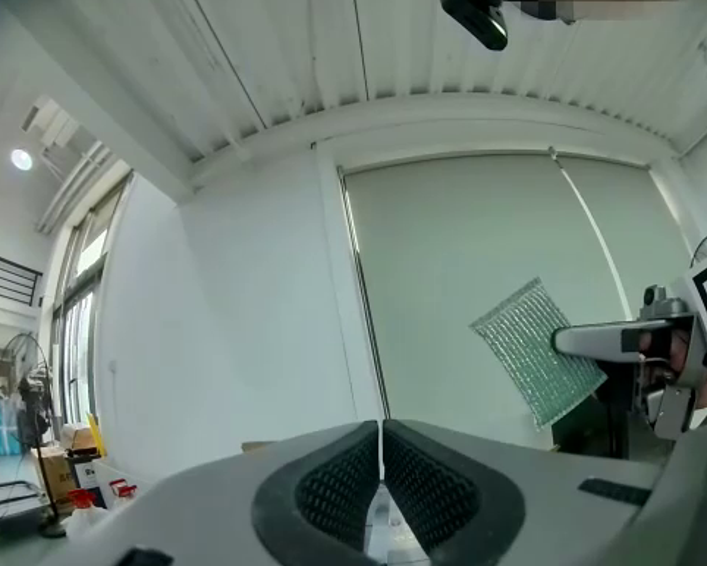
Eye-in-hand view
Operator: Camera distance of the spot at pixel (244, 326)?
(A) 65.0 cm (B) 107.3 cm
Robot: B
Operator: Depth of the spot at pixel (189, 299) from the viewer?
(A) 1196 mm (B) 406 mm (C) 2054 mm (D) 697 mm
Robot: A
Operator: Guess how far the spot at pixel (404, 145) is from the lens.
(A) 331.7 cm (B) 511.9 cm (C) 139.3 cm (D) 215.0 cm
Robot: C
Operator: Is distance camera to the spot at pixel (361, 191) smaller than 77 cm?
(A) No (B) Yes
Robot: A
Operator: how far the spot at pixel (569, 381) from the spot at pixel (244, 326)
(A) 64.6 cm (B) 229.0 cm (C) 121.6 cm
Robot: C
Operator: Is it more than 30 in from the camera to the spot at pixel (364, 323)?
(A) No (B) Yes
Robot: B
